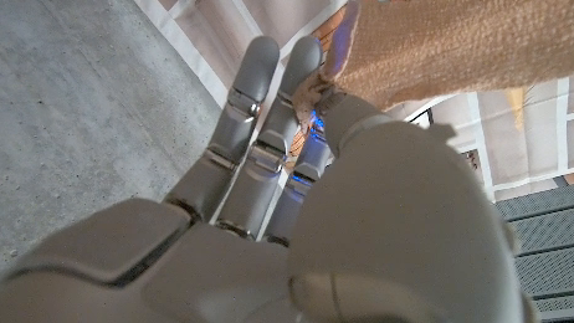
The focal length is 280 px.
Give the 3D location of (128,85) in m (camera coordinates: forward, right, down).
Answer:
(0.569, -0.308, -0.136)

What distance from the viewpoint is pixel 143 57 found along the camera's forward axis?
2.060 feet

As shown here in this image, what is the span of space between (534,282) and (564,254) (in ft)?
0.621

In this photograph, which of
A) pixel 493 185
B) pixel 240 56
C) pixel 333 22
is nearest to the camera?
pixel 333 22

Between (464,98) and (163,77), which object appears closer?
(464,98)

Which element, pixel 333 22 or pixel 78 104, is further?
pixel 333 22

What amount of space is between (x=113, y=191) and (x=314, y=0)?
19.39 inches

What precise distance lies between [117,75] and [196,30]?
0.189 metres

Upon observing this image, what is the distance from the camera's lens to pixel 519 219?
133.9 cm

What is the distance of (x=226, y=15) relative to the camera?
1.980 feet

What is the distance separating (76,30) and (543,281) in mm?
1713

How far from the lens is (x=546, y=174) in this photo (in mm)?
665

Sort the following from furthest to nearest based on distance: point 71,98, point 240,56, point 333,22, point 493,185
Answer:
point 493,185 → point 240,56 → point 333,22 → point 71,98

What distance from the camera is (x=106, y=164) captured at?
476 mm

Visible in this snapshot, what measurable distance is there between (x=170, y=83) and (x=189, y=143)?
136 mm

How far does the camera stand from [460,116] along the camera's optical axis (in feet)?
2.068

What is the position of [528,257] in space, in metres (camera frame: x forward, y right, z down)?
(1.193, 1.112, 0.410)

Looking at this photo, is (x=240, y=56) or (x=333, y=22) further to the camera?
(x=240, y=56)

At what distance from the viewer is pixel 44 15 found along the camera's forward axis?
465mm

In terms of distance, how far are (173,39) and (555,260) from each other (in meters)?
1.650

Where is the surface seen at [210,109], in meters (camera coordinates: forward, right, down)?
(0.751, -0.199, -0.124)

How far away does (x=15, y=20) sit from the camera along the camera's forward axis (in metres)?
0.425

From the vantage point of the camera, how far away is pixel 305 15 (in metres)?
0.586
